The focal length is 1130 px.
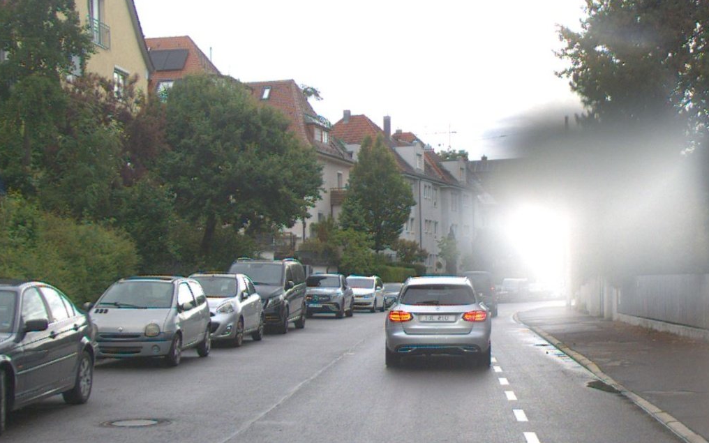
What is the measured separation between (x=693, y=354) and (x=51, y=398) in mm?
11169

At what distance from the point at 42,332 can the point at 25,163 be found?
21.5 m

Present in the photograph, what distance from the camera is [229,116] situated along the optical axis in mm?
44139

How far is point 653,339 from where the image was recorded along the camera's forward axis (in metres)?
23.2

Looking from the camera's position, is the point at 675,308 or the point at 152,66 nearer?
the point at 675,308

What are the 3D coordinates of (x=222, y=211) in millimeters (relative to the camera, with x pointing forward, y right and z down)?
(43286, -4919, -326)

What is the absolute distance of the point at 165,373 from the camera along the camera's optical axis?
60.6 feet

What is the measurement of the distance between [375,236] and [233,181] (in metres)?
36.8

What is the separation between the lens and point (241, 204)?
43723 mm

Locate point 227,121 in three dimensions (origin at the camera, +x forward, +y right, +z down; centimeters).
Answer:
(4381, -481, -364)

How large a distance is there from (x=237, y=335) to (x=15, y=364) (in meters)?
13.1

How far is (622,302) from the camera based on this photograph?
102 feet

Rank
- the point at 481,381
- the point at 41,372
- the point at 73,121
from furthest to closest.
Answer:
1. the point at 73,121
2. the point at 481,381
3. the point at 41,372

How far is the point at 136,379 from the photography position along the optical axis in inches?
674

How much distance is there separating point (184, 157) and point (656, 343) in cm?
2549

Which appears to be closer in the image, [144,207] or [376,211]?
[144,207]

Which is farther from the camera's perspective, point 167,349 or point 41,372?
point 167,349

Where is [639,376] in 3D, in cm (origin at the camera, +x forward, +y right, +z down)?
(1642, 425, 220)

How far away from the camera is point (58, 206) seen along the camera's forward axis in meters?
31.8

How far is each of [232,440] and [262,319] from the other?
1588cm

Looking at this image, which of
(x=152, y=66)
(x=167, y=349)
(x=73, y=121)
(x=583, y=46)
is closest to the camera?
(x=167, y=349)

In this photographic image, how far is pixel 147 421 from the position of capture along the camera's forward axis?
12.3 metres

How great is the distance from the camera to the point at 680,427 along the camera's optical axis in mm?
11128
